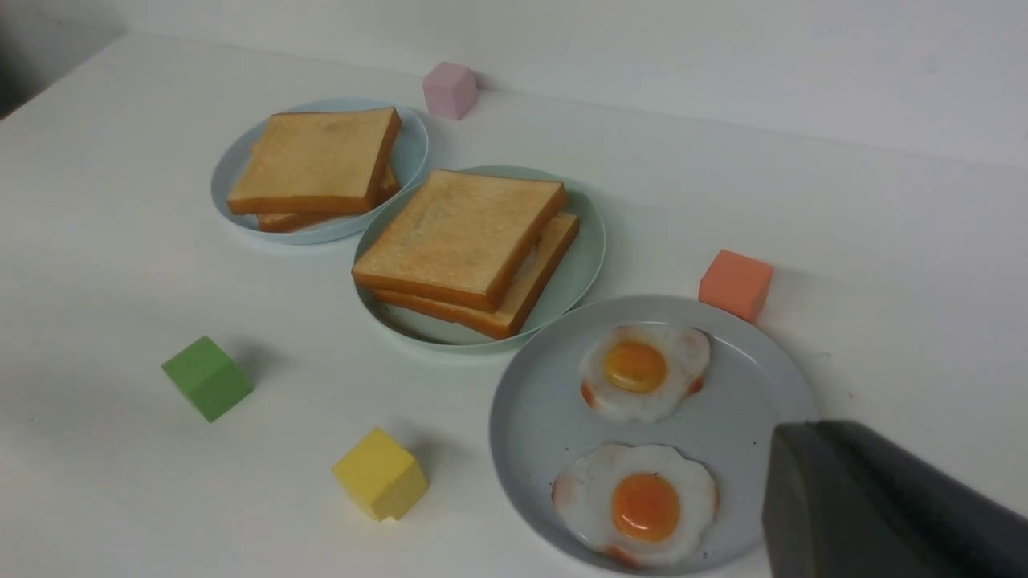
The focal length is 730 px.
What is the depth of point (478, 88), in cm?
71.3
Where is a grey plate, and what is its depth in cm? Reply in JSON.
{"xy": [548, 430], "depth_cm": 44.2}
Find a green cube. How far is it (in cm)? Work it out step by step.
Pixel: (205, 374)
Edges: (185, 349), (232, 406)
Apparent size = √((232 − 185)² + (406 − 349)²) = 74 px
Actual size ≈ 4.7 cm
Distance = focal length × actual size ÷ apparent size = 730 × 4.7 ÷ 74 = 46.4 cm
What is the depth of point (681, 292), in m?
0.51
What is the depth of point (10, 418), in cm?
50.3
